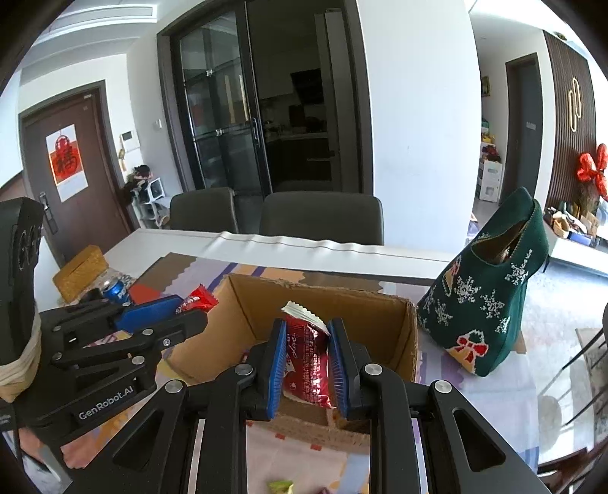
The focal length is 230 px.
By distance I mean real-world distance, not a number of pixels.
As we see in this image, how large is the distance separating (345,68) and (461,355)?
1.46m

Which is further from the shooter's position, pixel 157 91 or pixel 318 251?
pixel 157 91

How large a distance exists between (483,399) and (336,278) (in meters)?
0.38

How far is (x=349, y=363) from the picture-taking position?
78 mm

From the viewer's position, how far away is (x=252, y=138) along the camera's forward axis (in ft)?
4.56

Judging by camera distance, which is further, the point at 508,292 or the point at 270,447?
the point at 270,447

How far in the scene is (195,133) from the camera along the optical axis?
1.54 meters

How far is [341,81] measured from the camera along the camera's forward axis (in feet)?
3.57

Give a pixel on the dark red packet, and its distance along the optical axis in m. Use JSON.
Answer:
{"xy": [309, 361], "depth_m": 0.103}

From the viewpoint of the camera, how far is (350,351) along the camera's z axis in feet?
0.28

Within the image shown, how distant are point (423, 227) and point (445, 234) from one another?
5.77 inches

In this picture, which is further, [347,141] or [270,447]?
[347,141]

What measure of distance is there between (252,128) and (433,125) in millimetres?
1117

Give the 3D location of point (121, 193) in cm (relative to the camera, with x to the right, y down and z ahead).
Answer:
(-177.9, -65.4, 163.8)

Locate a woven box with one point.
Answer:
[80, 272]

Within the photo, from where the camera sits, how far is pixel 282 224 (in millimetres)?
693

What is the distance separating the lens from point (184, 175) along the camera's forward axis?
5.555ft

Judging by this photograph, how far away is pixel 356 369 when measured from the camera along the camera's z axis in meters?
0.07

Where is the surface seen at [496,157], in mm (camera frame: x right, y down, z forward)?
(2611, -1436, 2204)
